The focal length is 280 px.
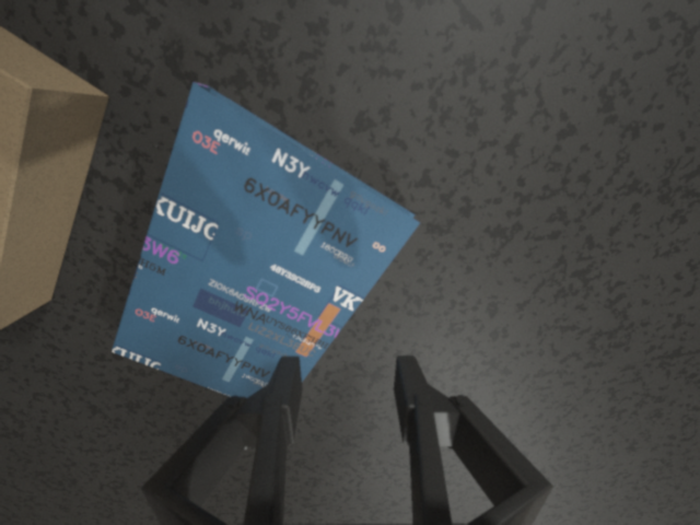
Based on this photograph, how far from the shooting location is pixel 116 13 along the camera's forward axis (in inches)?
4.70

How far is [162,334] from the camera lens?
0.177 m

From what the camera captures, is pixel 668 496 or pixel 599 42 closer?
pixel 599 42

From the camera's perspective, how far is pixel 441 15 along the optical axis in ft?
0.391

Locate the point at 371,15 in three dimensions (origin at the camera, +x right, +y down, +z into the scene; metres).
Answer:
(0.009, -0.104, 0.119)

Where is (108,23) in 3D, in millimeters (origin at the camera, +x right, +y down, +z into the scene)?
(-103, -102, 121)

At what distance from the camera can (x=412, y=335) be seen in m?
0.195

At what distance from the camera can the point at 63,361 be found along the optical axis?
0.678 ft

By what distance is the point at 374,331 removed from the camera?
19.3 cm

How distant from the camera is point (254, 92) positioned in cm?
13.2

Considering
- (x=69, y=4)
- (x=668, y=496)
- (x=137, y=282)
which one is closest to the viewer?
(x=69, y=4)

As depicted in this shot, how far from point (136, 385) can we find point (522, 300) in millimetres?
285

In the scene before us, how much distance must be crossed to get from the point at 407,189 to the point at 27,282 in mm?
211

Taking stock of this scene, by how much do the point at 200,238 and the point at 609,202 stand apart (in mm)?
220

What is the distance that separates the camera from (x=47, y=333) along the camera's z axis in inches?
7.68

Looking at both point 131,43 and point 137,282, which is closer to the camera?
point 131,43

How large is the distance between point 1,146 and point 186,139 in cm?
6.3
